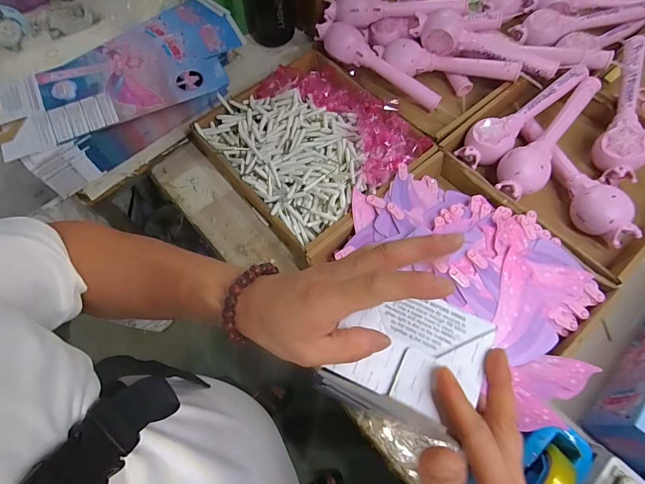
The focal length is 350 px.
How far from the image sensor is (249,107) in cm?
73.4

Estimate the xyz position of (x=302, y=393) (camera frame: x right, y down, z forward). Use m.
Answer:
(-0.066, 0.501, 1.153)

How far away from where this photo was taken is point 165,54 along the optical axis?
0.700 metres

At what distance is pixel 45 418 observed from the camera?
0.613 ft

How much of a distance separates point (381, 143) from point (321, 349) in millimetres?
515

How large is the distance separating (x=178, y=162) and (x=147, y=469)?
0.640 m

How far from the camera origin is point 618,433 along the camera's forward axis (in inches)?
18.23

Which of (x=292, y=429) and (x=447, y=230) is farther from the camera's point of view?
(x=292, y=429)

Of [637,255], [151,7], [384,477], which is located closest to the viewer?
[637,255]

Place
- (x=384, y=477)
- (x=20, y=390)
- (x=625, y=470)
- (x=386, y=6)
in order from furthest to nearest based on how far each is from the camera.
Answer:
(x=384, y=477)
(x=386, y=6)
(x=625, y=470)
(x=20, y=390)

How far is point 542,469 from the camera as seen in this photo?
41.2 centimetres

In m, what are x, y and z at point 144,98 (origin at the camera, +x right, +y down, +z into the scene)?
(-0.340, -0.273, 0.667)

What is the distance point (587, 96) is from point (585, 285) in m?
0.406

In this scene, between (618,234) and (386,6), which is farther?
(386,6)

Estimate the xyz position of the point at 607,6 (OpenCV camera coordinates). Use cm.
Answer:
(69.4, -57.1, 85.7)

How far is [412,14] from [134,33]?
613 millimetres

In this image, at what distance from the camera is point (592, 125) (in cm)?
75.2

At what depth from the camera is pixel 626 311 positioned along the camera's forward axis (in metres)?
0.602

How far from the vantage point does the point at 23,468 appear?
6.48 inches

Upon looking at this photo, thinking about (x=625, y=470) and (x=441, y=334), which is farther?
(x=625, y=470)

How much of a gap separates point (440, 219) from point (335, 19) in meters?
0.520

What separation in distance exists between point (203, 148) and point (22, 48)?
26.45 inches

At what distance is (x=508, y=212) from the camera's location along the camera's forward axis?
61.4cm
